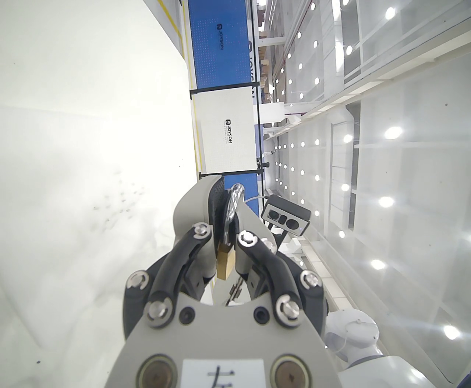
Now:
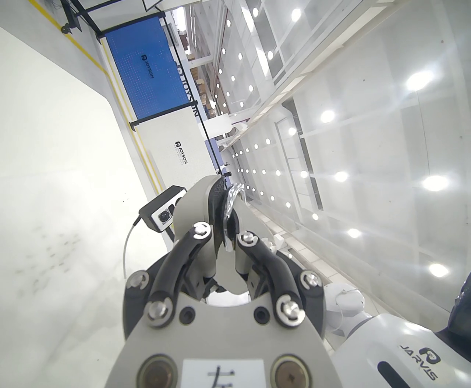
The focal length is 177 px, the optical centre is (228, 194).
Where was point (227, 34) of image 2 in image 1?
[308, 18]
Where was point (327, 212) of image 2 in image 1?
[356, 234]
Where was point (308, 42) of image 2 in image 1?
[396, 47]
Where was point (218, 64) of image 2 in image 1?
[289, 47]
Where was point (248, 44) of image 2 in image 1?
[328, 33]
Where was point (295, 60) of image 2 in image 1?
[376, 61]
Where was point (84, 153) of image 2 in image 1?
[160, 113]
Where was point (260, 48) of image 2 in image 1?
[340, 40]
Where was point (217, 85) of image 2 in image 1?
[281, 70]
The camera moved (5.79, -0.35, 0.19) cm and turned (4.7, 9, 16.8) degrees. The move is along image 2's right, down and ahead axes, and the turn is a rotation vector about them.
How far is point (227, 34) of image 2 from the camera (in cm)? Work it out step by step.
Same point in image 1: (308, 18)
Lens distortion: too large to triangulate
Depth by eye: about 558.1 cm
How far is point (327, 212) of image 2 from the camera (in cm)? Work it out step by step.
Same point in image 1: (356, 234)
Lens distortion: small
With the camera's turn undone = (356, 234) rotated by (-4.7, -9, -16.8) degrees = (327, 213)
Shift in y = 213 - 212 = 1 px, too small to triangulate
Depth by eye: about 525.1 cm
